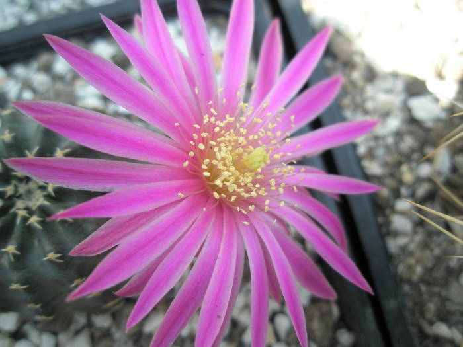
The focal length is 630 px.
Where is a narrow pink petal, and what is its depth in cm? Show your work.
Position in the image: (93, 172)
Edge pixels: (4, 160), (192, 176)
Span in pixels = sqrt((192 - 4)**2 + (176 - 160)**2) = 189 px
Real span ~ 2.5 cm
Distance from the camera = focal length * real span / span in pixels = 630 * 2.5 / 189 = 8.3 cm
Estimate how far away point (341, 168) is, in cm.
13.2
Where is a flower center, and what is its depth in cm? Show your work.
Position in the image: (238, 154)
Edge pixels: (204, 115), (275, 192)
Span in pixels = sqrt((275 - 204)**2 + (192 - 115)**2) = 105 px
Real span ~ 1.7 cm
Distance from the camera = focal length * real span / span in pixels = 630 * 1.7 / 105 = 10.2 cm
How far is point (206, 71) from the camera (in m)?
0.101
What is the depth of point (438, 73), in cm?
14.7
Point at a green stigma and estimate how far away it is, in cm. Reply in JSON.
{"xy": [256, 159], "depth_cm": 10.0}
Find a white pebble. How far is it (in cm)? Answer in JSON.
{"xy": [424, 109], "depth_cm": 14.3}
